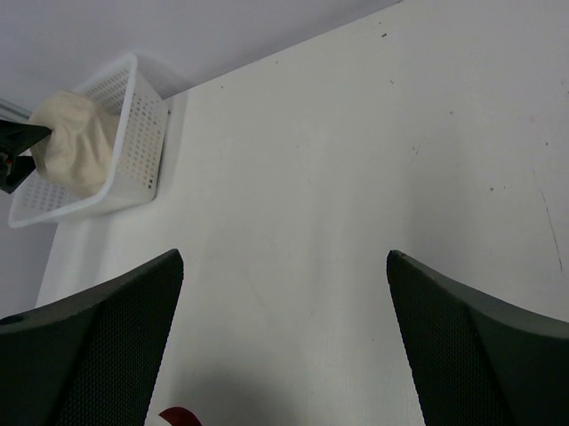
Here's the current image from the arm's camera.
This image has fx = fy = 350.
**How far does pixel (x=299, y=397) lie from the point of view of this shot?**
35.4cm

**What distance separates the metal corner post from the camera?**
not in frame

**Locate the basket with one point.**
(x=147, y=151)

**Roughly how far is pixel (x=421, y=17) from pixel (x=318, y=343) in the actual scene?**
39.0cm

